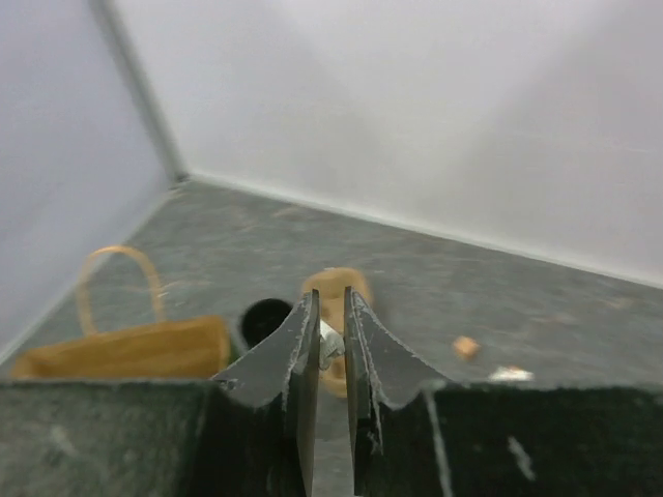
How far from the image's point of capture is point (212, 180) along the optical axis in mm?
1104

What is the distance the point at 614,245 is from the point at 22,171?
1070 millimetres

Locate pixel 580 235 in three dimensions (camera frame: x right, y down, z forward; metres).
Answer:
(0.433, -0.022, 0.769)

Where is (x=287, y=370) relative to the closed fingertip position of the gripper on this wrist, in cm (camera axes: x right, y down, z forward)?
(-0.8, 0.5, -6.6)

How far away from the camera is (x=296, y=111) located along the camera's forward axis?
34.35 inches

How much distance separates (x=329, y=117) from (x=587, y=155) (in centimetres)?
44.3

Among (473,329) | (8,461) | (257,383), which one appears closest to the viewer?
(8,461)

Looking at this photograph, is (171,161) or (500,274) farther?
(171,161)

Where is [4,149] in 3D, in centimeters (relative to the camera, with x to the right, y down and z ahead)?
(-58.0, -17.6, 79.5)

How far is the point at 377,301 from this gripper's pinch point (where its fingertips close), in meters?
0.651

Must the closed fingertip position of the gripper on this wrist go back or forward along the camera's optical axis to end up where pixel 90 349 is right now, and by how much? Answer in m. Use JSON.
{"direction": "forward", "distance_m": 0.329}

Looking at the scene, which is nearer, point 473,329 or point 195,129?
point 473,329

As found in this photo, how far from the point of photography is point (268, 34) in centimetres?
78.5

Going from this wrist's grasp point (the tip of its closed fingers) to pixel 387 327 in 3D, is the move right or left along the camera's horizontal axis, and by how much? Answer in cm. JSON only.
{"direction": "right", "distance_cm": 9.5}

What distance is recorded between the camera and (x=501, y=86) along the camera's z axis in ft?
2.180

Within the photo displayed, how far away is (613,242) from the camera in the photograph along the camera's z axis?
2.456 feet

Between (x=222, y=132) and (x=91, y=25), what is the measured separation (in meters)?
0.315

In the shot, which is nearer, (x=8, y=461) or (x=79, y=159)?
(x=8, y=461)

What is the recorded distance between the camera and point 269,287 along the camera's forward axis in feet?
2.769

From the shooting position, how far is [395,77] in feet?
2.400

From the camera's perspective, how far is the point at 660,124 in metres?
0.599

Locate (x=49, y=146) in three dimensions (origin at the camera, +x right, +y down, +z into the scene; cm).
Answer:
(-54.5, -19.7, 86.5)

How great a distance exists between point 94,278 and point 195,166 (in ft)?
1.219

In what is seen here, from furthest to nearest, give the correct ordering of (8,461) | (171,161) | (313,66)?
1. (171,161)
2. (313,66)
3. (8,461)

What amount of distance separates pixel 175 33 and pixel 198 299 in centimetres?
52.2

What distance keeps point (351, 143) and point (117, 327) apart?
0.555 meters

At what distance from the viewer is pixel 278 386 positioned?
0.074 meters
